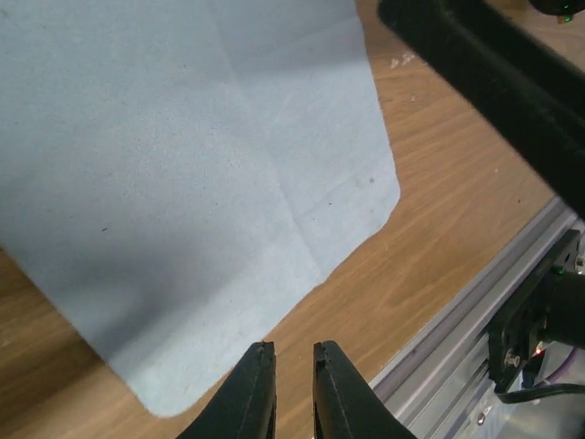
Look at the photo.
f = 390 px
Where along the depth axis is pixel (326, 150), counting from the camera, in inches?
about 5.7 in

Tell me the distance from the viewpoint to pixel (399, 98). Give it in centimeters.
about 17.2 cm

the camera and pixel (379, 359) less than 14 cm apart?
no

